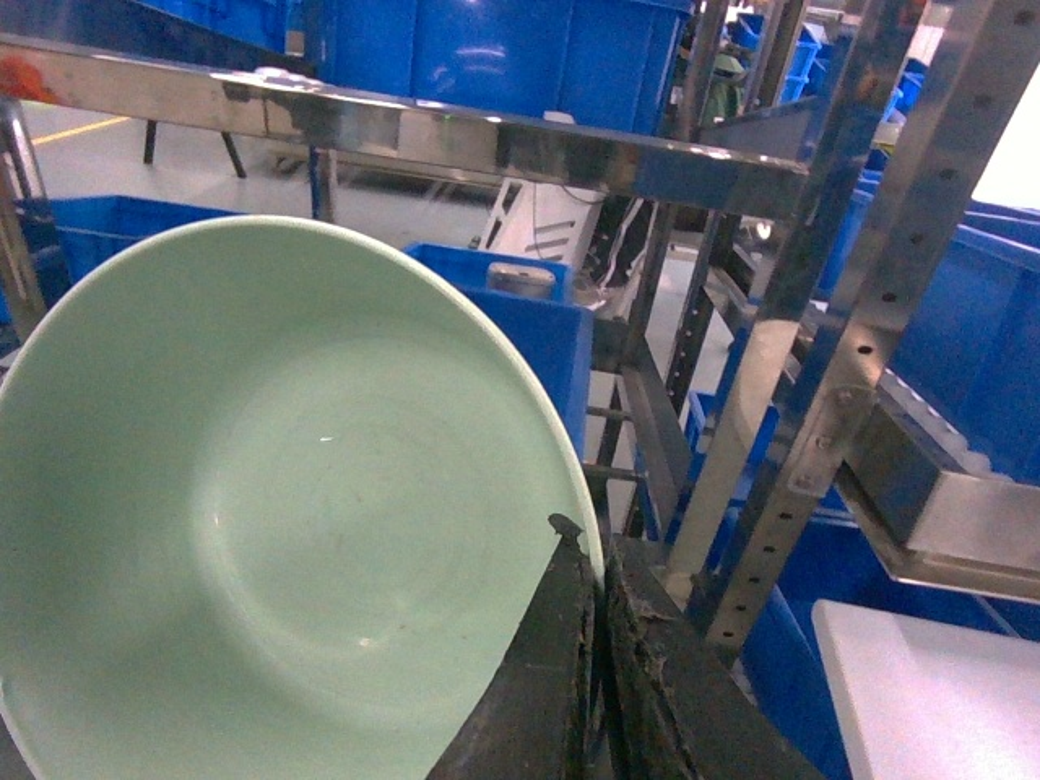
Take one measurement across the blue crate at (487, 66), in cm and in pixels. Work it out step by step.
Physical size ≈ 43.3 cm
Endpoints: (319, 66), (671, 66)
Size in pixels = 671 - 319 = 352 px
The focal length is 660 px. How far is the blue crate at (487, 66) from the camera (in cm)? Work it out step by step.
Distance = focal length * physical size / size in pixels = 660 * 43.3 / 352 = 81.2 cm
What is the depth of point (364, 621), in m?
0.153
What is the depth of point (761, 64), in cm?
97.4
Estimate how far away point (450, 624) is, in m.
0.144
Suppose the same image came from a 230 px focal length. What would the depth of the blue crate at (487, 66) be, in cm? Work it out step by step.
Distance = focal length * physical size / size in pixels = 230 * 43.3 / 352 = 28.3 cm
